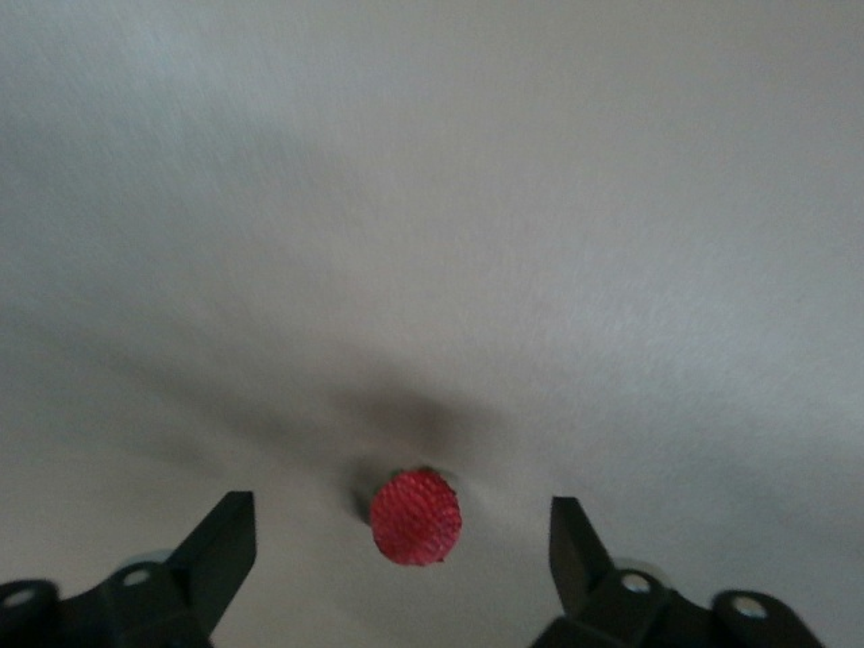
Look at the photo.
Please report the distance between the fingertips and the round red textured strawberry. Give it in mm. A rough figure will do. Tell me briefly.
Around 6 millimeters, I'd say.

